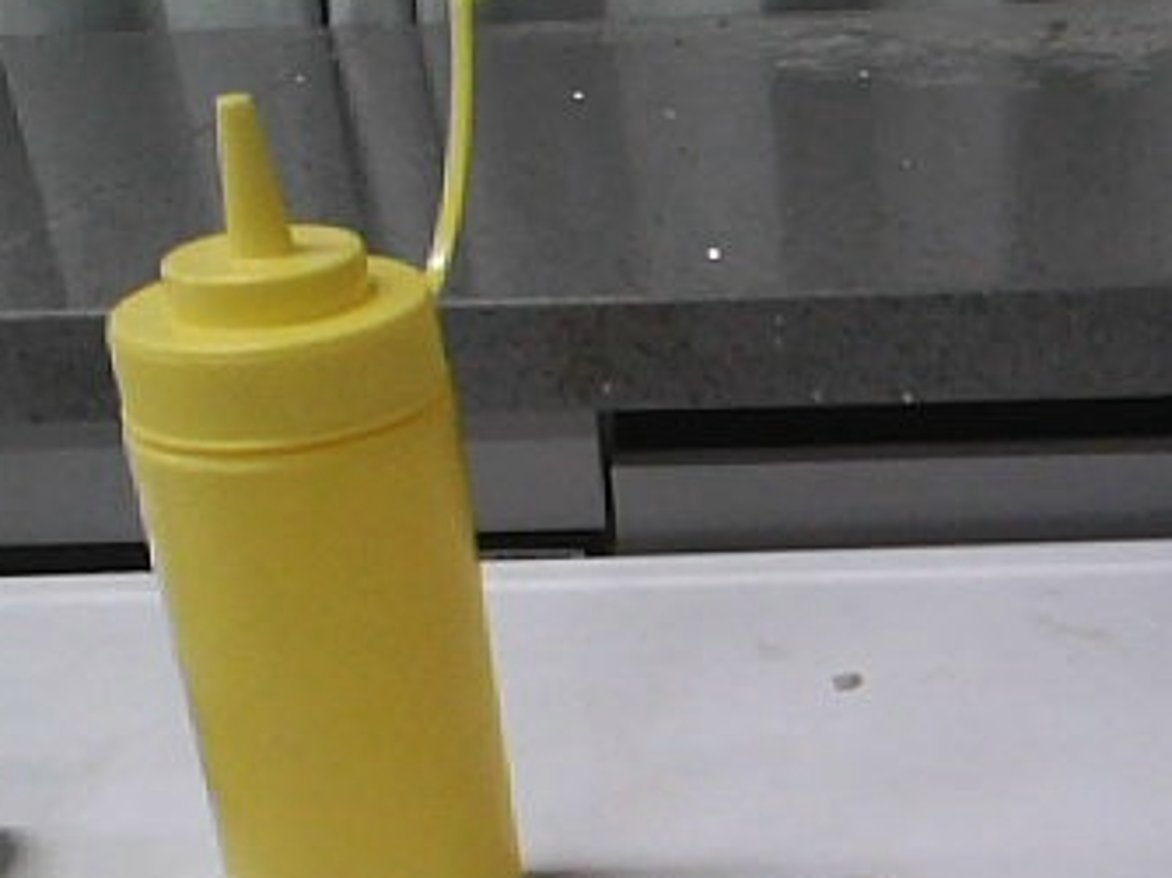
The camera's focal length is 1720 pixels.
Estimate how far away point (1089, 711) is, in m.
0.497
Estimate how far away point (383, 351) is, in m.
0.322
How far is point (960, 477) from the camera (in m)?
0.599
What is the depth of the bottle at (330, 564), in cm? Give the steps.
Physical span ≈ 6.0 cm
Opposite edges: (164, 594), (474, 539)
Span in the image = √((474 - 164)² + (594 - 539)²) = 315 px
Depth = focal length · physical span / span in the image = 1720 · 6.0 / 315 = 32.8 cm
